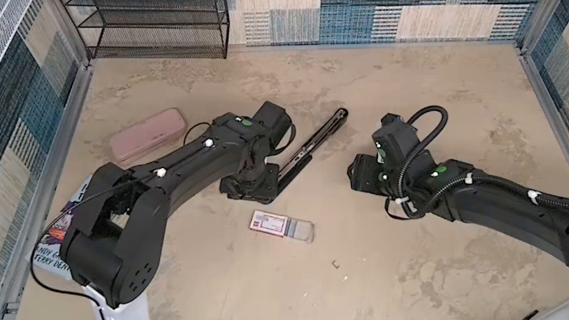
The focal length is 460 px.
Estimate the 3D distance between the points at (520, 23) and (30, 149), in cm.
125.6
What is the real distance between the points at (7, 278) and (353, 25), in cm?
96.6
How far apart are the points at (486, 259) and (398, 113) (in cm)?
33.1
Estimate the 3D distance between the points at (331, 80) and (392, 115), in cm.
33.5
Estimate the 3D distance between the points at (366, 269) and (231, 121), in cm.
41.2
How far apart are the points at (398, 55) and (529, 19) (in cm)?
36.4
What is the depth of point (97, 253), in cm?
48.6
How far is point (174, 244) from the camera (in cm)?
90.6
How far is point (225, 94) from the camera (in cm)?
116.5
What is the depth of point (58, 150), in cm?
107.8
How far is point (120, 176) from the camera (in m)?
0.506
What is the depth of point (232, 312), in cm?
82.1
